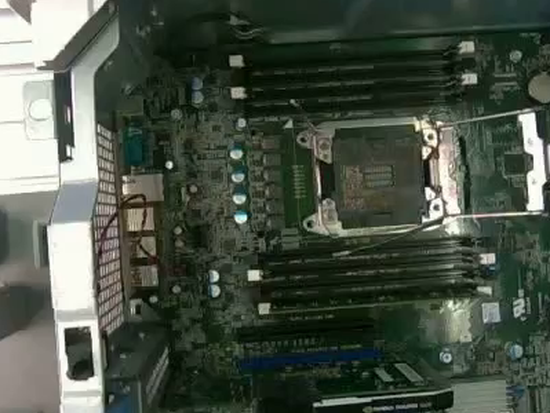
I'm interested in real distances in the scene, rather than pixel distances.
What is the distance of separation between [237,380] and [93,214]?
185 mm

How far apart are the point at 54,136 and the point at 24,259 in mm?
174

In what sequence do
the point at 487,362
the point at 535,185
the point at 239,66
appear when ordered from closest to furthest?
the point at 535,185 < the point at 239,66 < the point at 487,362

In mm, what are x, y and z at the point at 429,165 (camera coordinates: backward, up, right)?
(-362, 27, 101)

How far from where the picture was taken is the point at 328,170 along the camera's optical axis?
0.360 meters

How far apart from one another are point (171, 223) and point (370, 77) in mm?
163

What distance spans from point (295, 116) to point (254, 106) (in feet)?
0.092

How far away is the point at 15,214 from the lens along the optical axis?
0.361 meters

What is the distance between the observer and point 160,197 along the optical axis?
0.326m

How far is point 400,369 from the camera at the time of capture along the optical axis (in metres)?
0.324

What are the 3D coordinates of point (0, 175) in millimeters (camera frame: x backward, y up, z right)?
(-365, 21, -189)

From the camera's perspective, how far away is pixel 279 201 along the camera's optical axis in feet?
1.165

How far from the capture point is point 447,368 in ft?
1.199

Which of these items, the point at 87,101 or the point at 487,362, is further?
the point at 487,362

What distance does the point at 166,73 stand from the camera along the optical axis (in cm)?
35.7

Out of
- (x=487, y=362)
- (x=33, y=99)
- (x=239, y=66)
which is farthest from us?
(x=487, y=362)

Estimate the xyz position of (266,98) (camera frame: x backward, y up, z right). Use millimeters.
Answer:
(-358, 71, -6)

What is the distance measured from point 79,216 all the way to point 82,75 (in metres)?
0.060

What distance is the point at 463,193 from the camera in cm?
36.8

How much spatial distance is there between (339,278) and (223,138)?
0.119 meters

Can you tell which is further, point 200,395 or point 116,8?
point 200,395

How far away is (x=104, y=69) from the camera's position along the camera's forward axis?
227 millimetres

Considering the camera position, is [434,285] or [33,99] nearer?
[33,99]
